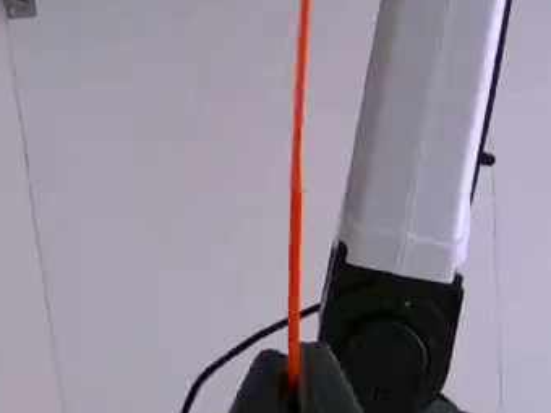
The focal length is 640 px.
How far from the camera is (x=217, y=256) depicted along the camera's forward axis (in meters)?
0.851

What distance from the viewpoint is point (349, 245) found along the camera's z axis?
10.66 inches

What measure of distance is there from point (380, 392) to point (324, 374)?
7.75 inches

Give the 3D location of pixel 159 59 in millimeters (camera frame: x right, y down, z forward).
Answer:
(-146, -186, 793)

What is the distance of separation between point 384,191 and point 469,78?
0.195ft

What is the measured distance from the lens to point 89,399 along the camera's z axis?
2.983ft

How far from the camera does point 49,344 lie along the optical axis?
0.879 metres

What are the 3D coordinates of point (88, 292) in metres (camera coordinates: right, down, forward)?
(-0.250, 0.114, 0.870)

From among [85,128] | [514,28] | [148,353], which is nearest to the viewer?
[514,28]

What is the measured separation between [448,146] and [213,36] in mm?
571

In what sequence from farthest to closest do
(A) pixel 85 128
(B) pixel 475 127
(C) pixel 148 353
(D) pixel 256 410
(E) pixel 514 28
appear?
(C) pixel 148 353
(A) pixel 85 128
(E) pixel 514 28
(B) pixel 475 127
(D) pixel 256 410

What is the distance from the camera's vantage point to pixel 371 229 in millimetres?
270

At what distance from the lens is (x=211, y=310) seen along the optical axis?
871 mm

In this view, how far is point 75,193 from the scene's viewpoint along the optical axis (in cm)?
83.8

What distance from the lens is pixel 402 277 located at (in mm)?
268

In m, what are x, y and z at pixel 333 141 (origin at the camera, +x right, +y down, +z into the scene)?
(0.073, -0.083, 0.805)

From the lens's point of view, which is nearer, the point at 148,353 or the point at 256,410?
the point at 256,410

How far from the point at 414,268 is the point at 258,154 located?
0.560m

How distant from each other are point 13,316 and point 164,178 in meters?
0.244

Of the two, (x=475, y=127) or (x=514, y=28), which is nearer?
(x=475, y=127)

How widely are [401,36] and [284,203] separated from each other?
1.877ft

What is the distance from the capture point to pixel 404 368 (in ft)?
0.873

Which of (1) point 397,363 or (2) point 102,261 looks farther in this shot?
(2) point 102,261
